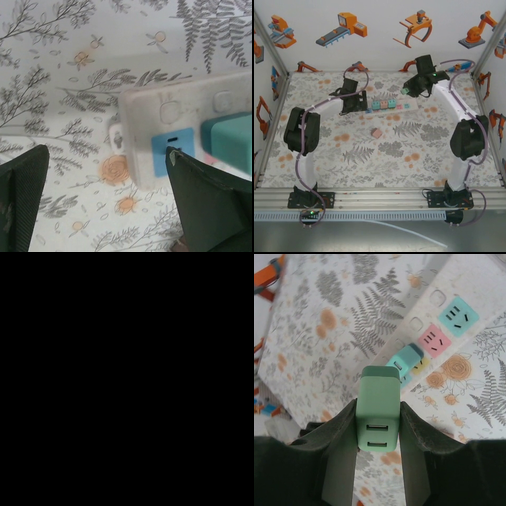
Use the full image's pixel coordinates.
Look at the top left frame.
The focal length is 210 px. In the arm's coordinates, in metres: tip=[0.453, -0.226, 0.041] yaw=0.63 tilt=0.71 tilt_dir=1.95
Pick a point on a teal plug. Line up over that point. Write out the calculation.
Teal plug: pixel (240, 142)
Going straight down, the gripper lands at: (99, 140)
Gap right in the picture: about 0.070 m
Gap up in the picture: about 0.013 m
Picture right, in the arm's axes = (cos(yaw), sin(yaw)) = (cos(0.63), sin(0.63)) = (0.808, 0.589)
Picture up, in the arm's axes = (-sin(yaw), cos(yaw)) = (-0.589, 0.808)
Move = gap right * picture right + gap up * picture up = 0.070 * (0.808, 0.589) + 0.013 * (-0.589, 0.808) = (0.049, 0.052) m
Target = tip + move = (0.453, -0.226) + (0.049, 0.052) = (0.502, -0.174) m
Distance to move = sqrt(0.049^2 + 0.052^2) = 0.071 m
Lined up to begin with (within 0.02 m)? 0.071 >= 0.02, so no
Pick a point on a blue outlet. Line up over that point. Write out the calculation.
Blue outlet: pixel (160, 147)
Going straight down, the gripper lands at: (99, 140)
Gap right in the picture: about 0.040 m
Gap up in the picture: about 0.001 m
Picture right, in the arm's axes = (cos(yaw), sin(yaw)) = (cos(0.63), sin(0.63)) = (0.808, 0.589)
Picture up, in the arm's axes = (-sin(yaw), cos(yaw)) = (-0.589, 0.808)
Move = gap right * picture right + gap up * picture up = 0.040 * (0.808, 0.589) + 0.001 * (-0.589, 0.808) = (0.032, 0.024) m
Target = tip + move = (0.453, -0.226) + (0.032, 0.024) = (0.485, -0.202) m
Distance to move = sqrt(0.032^2 + 0.024^2) = 0.040 m
Lined up to begin with (within 0.02 m)? 0.040 >= 0.02, so no
